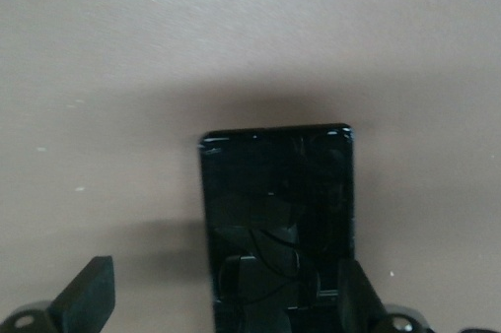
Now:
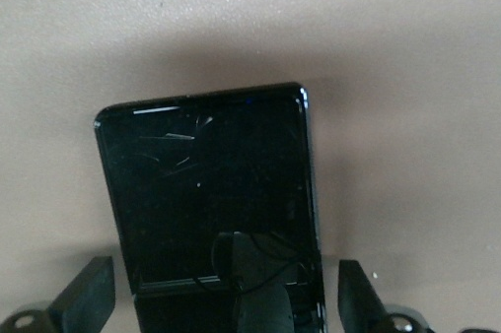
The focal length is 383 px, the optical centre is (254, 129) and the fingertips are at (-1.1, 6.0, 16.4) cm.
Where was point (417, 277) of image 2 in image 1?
[424, 277]
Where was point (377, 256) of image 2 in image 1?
[395, 256]
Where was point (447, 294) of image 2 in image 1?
[447, 293]
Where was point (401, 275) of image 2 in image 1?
[412, 274]
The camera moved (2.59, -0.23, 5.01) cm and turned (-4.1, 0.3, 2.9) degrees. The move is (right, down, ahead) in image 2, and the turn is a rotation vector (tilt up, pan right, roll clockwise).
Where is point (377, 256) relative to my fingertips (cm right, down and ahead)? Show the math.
Same point in image 1: (395, 256)
Lens distortion: small
Without the rotation = (395, 256) rotated by (4.1, -0.3, -2.9) degrees = (395, 219)
Shift in y = 219 - 256 = -37 px
Pixels from centre = 219 - 129 = 90 px
Depth = (focal length · move down - pixels from centre · move ahead) / shift = (383 · (-0.23) - 90 · 5.01) / (-37) = (-88.09 - 450.9) / (-37) = -538.99 / (-37) = 14.6 cm
Right of the camera = (x - centre x) · depth / focal length = (377 - 254) · 14.6 / 383 = 4.7 cm
Down from the camera = (y - centre y) · depth / focal length = (256 - 129) · 14.6 / 383 = 4.8 cm
From the fingertips = (right, down, depth) - fingertips = (4.7, 4.8, 14.6) - (-1.1, 6.0, 16.4) = (5.8, -1.2, -1.8) cm
Is that point where the fingertips would close? no
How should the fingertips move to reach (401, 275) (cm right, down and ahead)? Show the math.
Same point in image 1: (412, 274)
Lens distortion: small
Without the rotation = (412, 274) rotated by (4.1, -0.3, -2.9) degrees = (412, 235)
Shift in y = 235 - 275 = -40 px
Pixels from centre = 235 - 129 = 106 px
Depth = (focal length · move down - pixels from centre · move ahead) / shift = (383 · (-0.23) - 106 · 5.01) / (-40) = (-88.09 - 531.06) / (-40) = -619.15 / (-40) = 15.5 cm
Right of the camera = (x - centre x) · depth / focal length = (401 - 254) · 15.5 / 383 = 5.9 cm
Down from the camera = (y - centre y) · depth / focal length = (275 - 129) · 15.5 / 383 = 5.9 cm
From the fingertips = (right, down, depth) - fingertips = (5.9, 5.9, 15.5) - (-1.1, 6.0, 16.4) = (7.0, -0.1, -0.9) cm
Is that point where the fingertips would close? no
